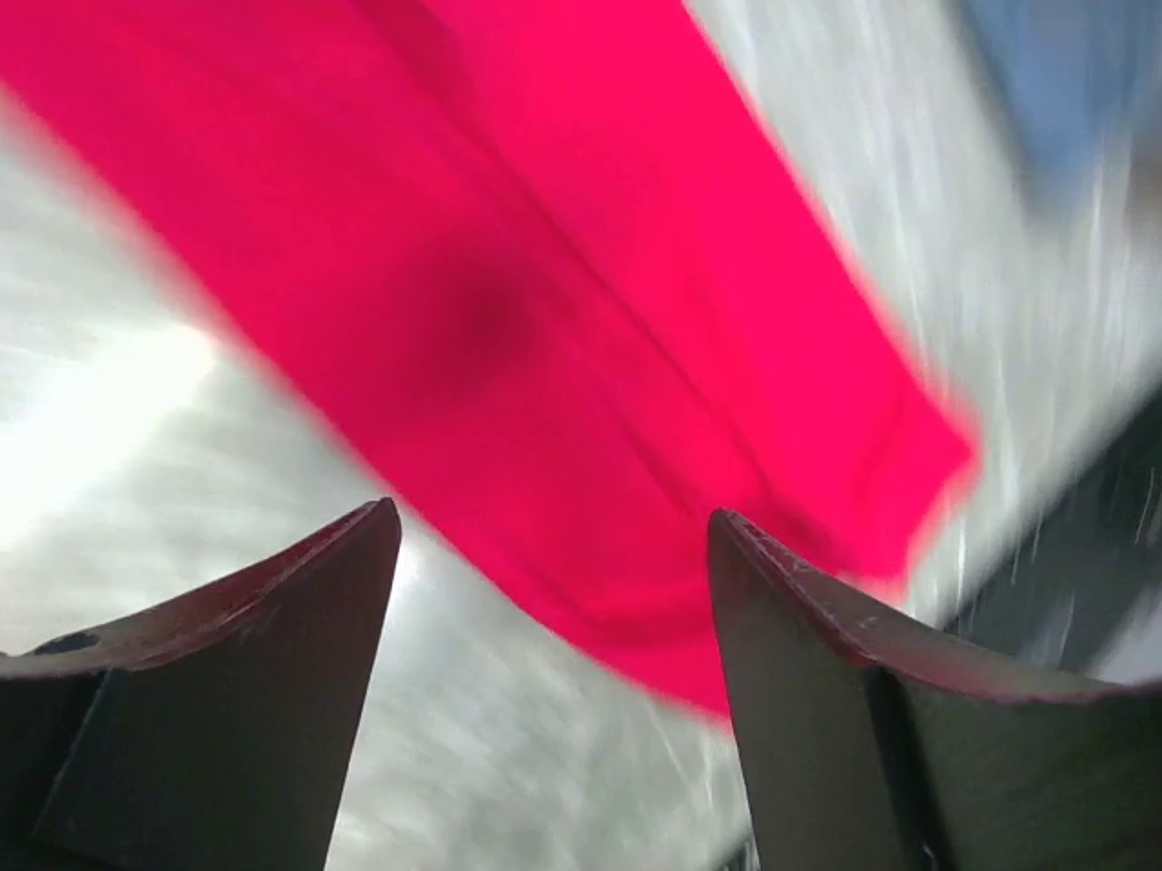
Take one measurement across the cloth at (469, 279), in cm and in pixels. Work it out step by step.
Actual span: about 21.6 cm
Edge pixels: (326, 417), (710, 49)
Apparent span = sqrt((710 - 326)^2 + (417 - 49)^2) = 532 px
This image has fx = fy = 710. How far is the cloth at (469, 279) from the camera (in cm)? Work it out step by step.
Depth = focal length * actual span / apparent span = 710 * 21.6 / 532 = 28.8 cm
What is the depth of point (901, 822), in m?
0.064
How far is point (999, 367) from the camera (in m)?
0.390
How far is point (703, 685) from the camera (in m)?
0.337
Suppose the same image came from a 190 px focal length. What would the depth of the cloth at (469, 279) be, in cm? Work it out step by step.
Depth = focal length * actual span / apparent span = 190 * 21.6 / 532 = 7.7 cm
